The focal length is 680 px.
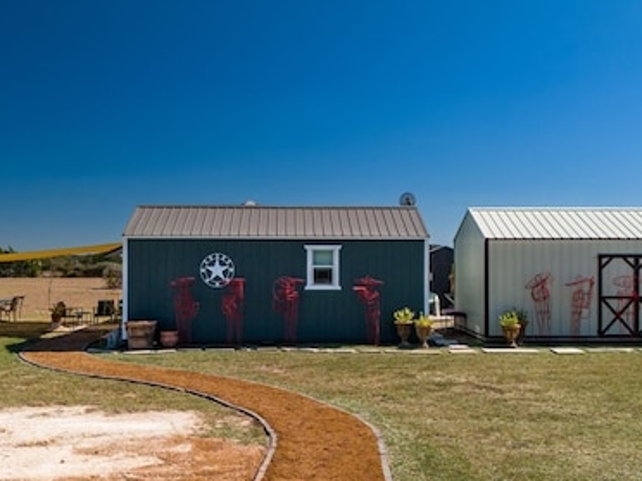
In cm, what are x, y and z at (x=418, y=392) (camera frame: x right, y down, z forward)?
(135, 212, 935)

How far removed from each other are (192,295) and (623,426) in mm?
9853

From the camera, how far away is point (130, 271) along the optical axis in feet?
48.9

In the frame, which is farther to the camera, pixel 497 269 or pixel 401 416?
pixel 497 269

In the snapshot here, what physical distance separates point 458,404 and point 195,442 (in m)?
3.50

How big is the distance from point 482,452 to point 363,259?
9223 millimetres

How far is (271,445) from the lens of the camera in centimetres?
647

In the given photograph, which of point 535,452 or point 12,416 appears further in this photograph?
point 12,416

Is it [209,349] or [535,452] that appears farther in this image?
[209,349]

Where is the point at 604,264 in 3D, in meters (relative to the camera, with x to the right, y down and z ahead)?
(6.62, 0.58, 15.82)

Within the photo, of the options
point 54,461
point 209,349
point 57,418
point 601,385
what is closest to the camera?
point 54,461

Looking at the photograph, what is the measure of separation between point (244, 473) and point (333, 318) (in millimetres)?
9604

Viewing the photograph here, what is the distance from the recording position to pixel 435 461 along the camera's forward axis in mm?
5932

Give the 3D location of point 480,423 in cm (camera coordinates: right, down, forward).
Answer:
(177, 203, 745)

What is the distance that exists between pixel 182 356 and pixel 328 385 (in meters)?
4.37

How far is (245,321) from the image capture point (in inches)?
591

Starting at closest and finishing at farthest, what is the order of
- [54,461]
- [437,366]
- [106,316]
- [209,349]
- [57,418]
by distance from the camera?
[54,461] < [57,418] < [437,366] < [209,349] < [106,316]

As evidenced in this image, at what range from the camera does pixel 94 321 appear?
21270mm

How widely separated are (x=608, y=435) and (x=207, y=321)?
9740 mm

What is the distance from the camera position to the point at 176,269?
49.2ft

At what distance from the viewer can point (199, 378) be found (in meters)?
10.5

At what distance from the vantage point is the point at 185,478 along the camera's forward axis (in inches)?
217

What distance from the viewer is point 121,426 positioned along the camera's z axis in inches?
290
